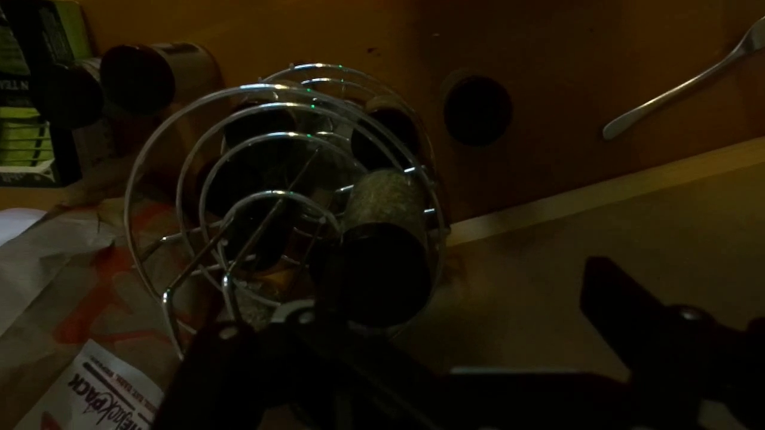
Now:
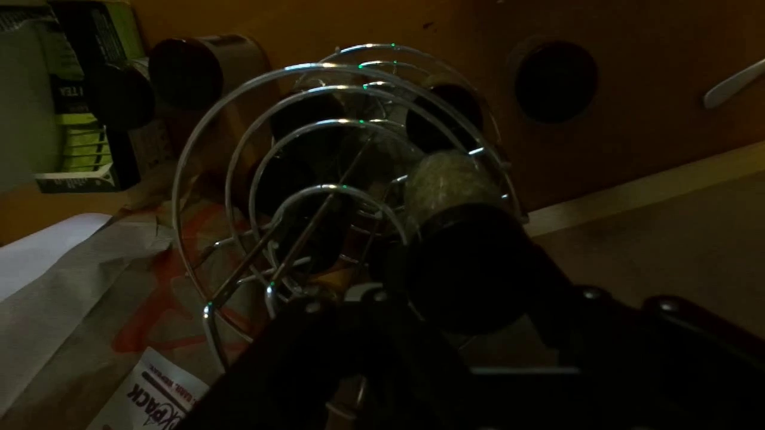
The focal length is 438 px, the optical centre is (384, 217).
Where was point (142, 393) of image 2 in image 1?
[83, 382]
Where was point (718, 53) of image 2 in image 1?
[613, 93]
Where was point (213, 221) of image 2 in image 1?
[157, 220]
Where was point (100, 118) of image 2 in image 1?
[43, 114]
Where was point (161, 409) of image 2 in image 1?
[101, 398]
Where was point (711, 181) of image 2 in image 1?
[606, 201]
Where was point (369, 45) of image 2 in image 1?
[319, 65]
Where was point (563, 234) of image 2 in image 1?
[484, 242]
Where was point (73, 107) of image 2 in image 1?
[12, 100]
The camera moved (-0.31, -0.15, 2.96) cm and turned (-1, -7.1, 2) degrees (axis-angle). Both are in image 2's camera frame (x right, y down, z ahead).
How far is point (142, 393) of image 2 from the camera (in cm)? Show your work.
Same point in image 1: (83, 382)
Lens distortion: small
Corrected for the turn = (83, 382) rotated by (1, 7.1, -2) degrees = (164, 371)
Parallax in x = 164 - 142 = 22 px
Pixels from centre = 164 - 384 = -220 px
Depth = (focal length * move right - pixels from centre * move ahead) / parallax = (438 * (-0.31) - (-220) * 2.96) / 22 = (-135.78 - (-651.2)) / 22 = 515.42 / 22 = 23.4 cm
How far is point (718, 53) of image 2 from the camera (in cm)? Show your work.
Same point in image 1: (613, 93)
Lens distortion: small
Corrected for the turn = (613, 93) rotated by (1, 7.1, -2) degrees = (684, 65)
Parallax in x = 684 - 718 = -34 px
Pixels from centre = 684 - 384 = 300 px
Depth = (focal length * move right - pixels from centre * move ahead) / parallax = (438 * (-0.31) - 300 * 2.96) / (-34) = (-135.78 - 888) / (-34) = -1023.78 / (-34) = 30.1 cm
